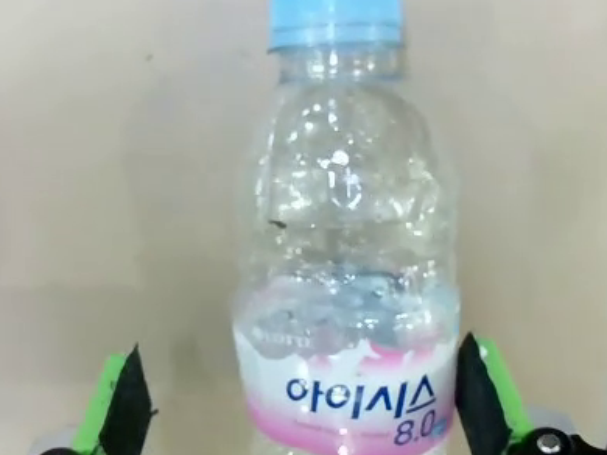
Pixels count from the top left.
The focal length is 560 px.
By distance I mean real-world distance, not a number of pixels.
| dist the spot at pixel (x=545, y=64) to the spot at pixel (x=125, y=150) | 13 cm. |
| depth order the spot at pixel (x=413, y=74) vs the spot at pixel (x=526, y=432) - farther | The spot at pixel (x=413, y=74). |
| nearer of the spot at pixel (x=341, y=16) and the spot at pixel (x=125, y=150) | The spot at pixel (x=341, y=16). |
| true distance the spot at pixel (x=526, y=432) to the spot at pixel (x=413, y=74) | 10 cm. |
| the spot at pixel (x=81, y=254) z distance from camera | 17 cm. |
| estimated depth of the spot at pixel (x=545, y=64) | 15 cm. |
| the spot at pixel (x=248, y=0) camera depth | 15 cm. |
